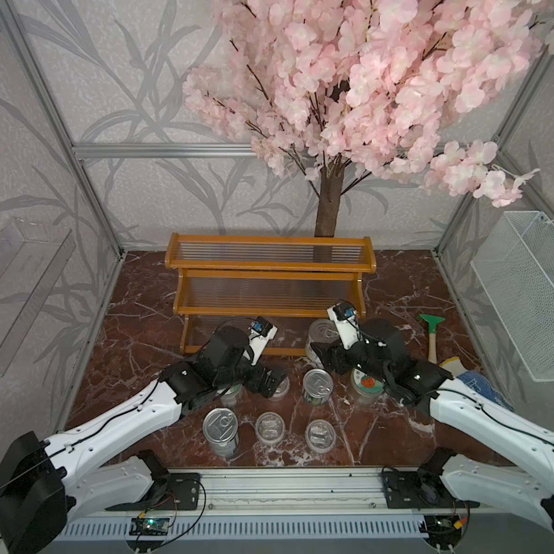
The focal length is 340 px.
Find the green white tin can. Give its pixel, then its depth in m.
(221, 426), 0.735 m
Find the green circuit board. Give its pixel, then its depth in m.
(159, 523), 0.721 m
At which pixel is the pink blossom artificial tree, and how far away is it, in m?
(364, 89), 0.467 m
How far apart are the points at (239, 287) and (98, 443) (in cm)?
70.7
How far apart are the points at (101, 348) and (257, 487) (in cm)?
57.1
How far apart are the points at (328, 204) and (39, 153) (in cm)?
74.0
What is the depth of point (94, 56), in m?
0.80
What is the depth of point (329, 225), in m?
0.90
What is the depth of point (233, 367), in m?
0.63
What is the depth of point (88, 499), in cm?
49.6
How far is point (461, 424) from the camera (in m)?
0.52
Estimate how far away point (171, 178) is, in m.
1.06
